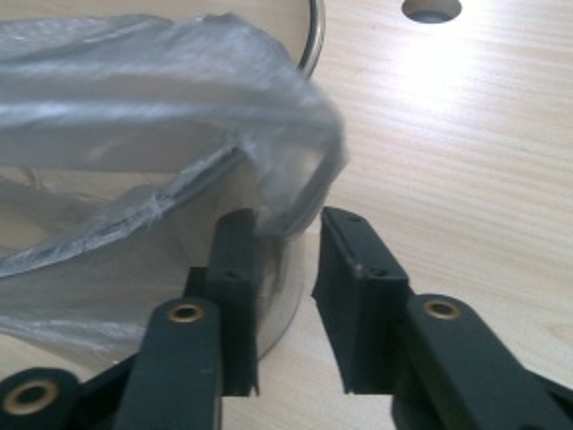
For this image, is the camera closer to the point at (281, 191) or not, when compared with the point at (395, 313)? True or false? False
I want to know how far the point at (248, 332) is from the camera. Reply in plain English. Approximately 7.5 centimetres.
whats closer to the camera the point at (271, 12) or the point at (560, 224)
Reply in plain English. Should be the point at (560, 224).
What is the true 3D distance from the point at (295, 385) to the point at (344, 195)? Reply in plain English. Roughly 12.1 centimetres in a straight line.
